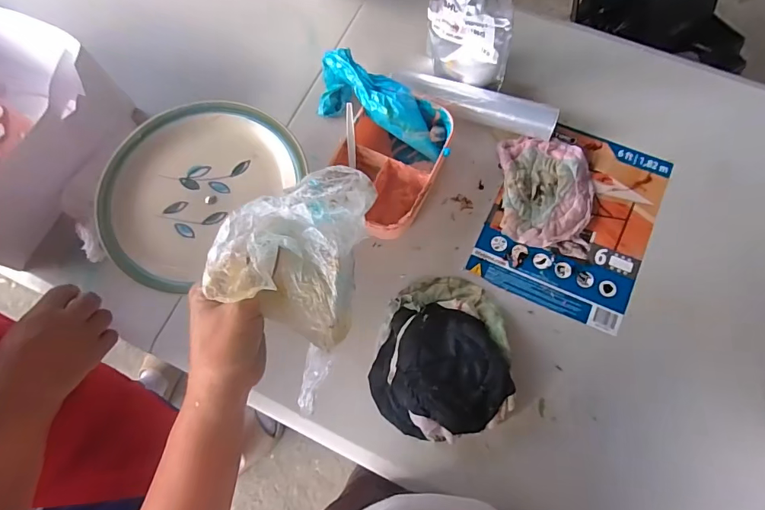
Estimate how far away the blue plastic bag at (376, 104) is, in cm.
64.2
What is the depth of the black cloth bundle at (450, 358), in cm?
55.9
